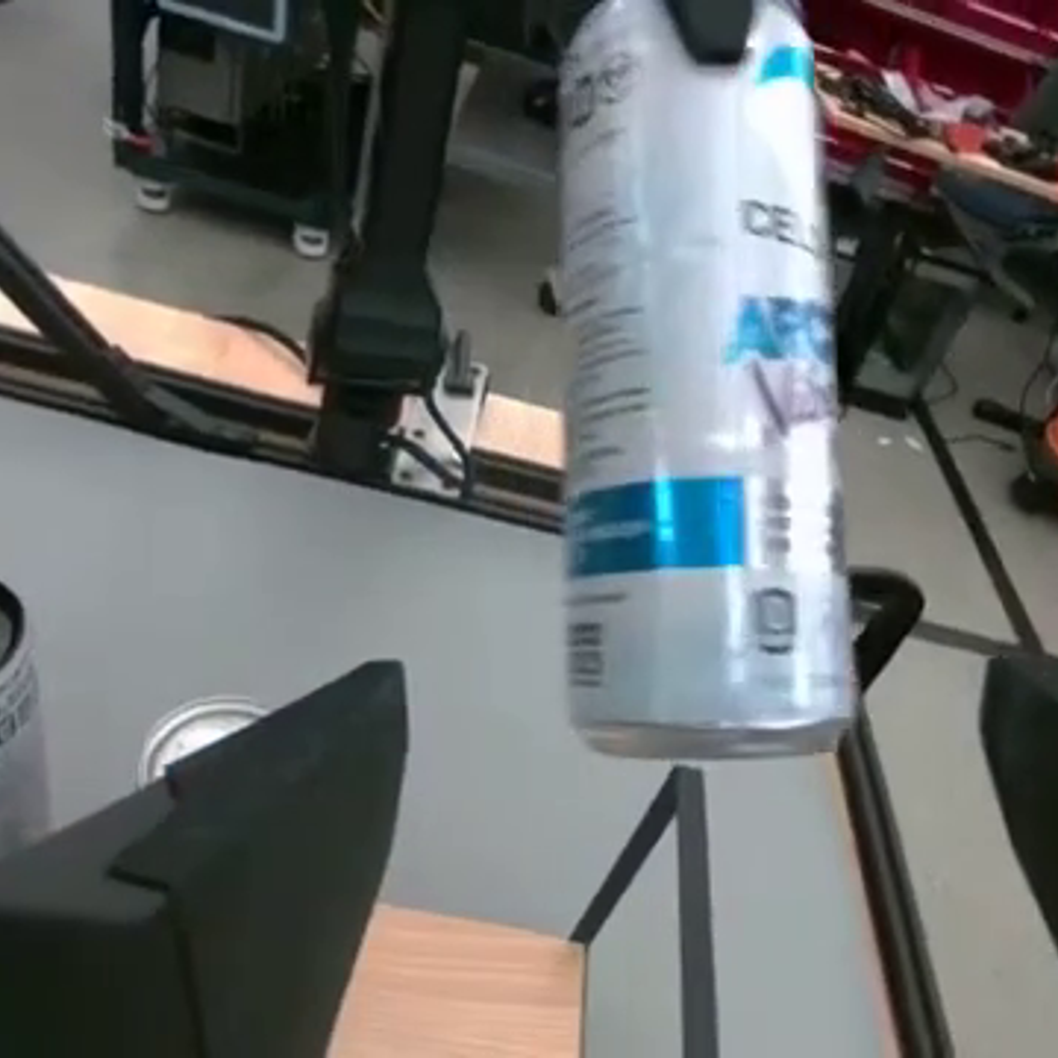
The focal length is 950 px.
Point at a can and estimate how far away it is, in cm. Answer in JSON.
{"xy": [706, 562], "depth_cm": 19.3}
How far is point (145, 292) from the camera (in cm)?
229.9
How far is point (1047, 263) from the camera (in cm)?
417.8
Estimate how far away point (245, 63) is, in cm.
251.8
